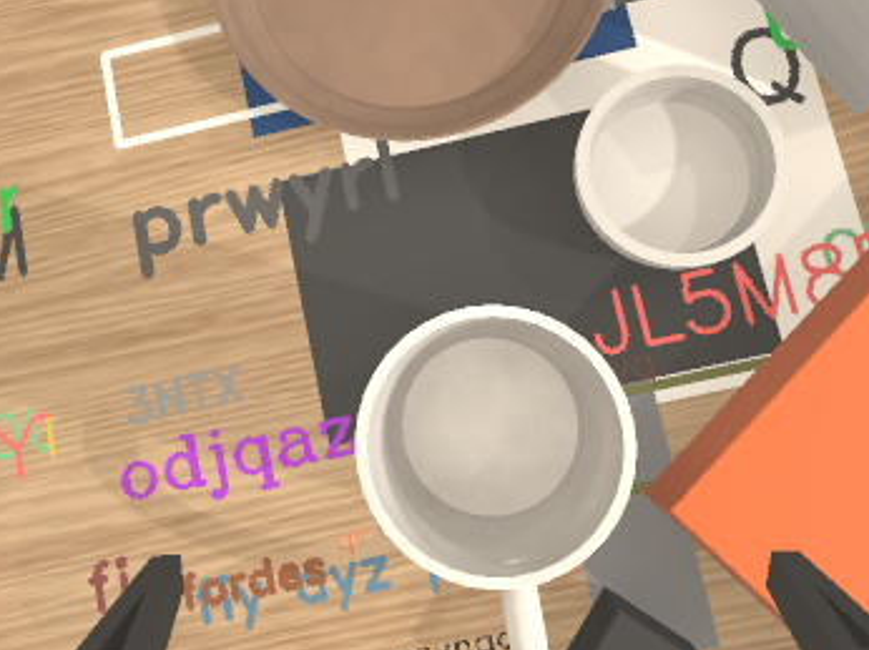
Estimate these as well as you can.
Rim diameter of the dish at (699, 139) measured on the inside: 6 centimetres
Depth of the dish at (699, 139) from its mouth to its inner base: 2 centimetres
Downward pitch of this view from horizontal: 85°
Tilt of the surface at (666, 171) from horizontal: 0°
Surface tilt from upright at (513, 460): 90°
